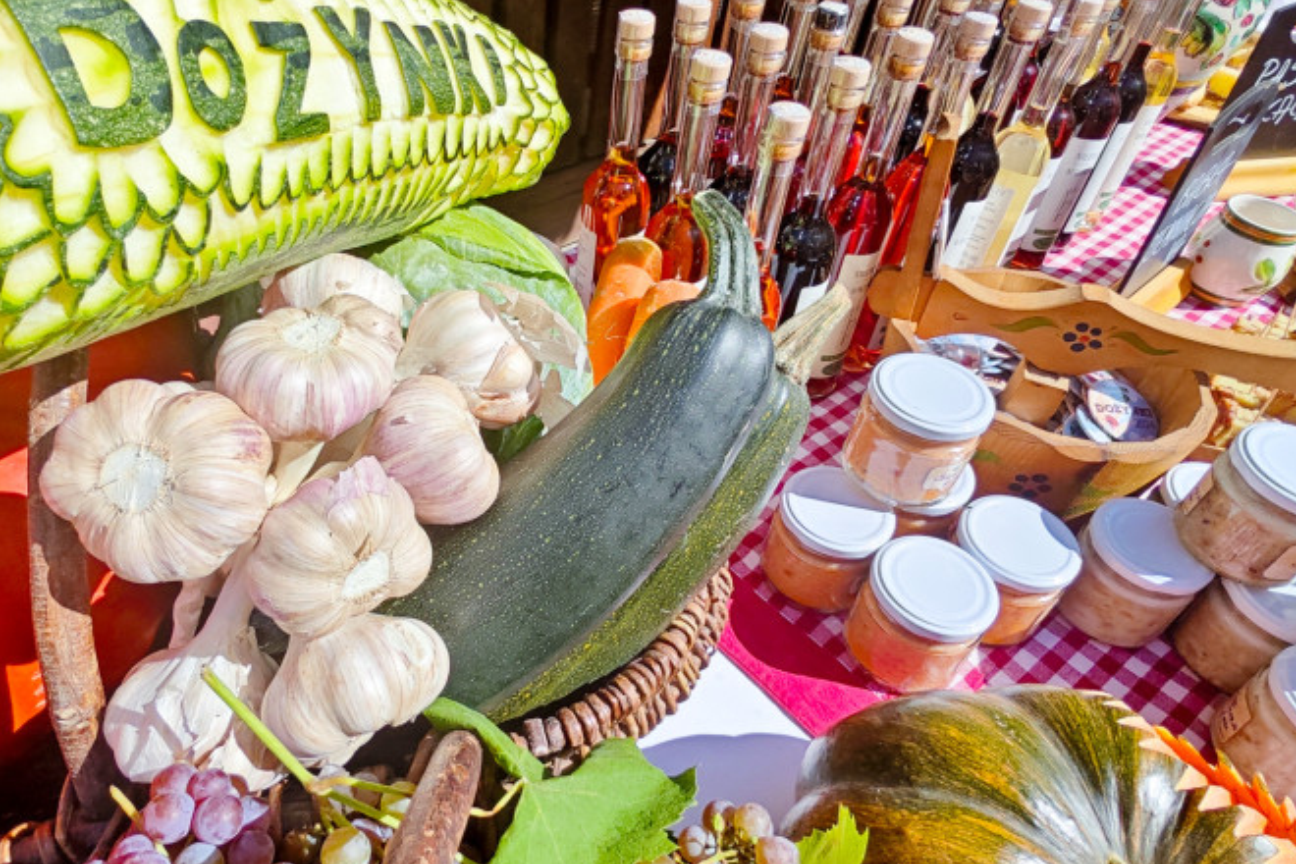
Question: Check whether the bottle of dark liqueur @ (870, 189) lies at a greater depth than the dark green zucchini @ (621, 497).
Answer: Yep

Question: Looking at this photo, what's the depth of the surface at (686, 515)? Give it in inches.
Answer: It's roughly 15.3 inches from the lens.

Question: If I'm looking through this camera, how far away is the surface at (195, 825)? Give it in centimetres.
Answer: 30.0 centimetres from the camera.

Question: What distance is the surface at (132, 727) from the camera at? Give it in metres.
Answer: Roughly 0.339 metres from the viewpoint.

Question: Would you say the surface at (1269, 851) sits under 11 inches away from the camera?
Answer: Nope

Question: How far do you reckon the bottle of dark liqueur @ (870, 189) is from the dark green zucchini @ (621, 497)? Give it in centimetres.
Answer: Around 38.2 centimetres, point to point.

